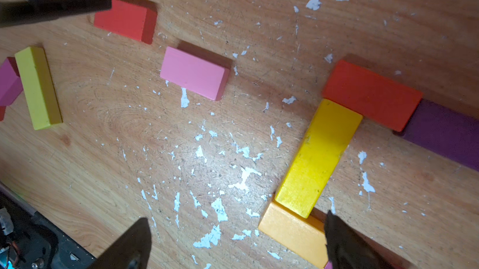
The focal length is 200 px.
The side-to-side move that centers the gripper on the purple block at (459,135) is 0.147 metres to the right.
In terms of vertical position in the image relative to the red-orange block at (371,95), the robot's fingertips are further down.
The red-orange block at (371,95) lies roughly 0.125 metres from the fingertips.
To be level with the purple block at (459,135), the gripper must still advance 0.050 metres.
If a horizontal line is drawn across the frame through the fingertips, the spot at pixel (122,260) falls below it.
